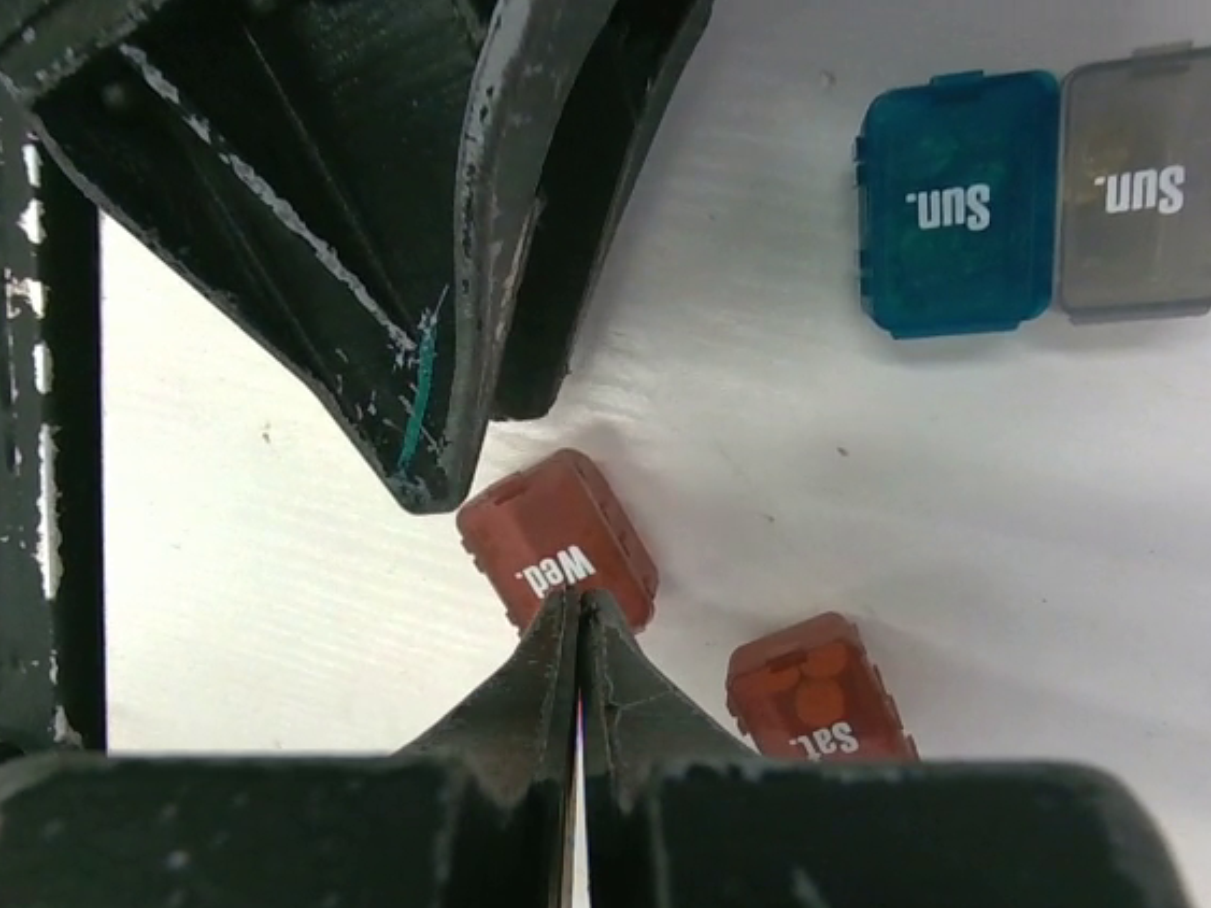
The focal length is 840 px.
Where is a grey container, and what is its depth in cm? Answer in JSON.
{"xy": [1162, 121], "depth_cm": 12.6}
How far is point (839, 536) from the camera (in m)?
0.177
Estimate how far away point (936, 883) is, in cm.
3.1
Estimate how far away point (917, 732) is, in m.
0.187
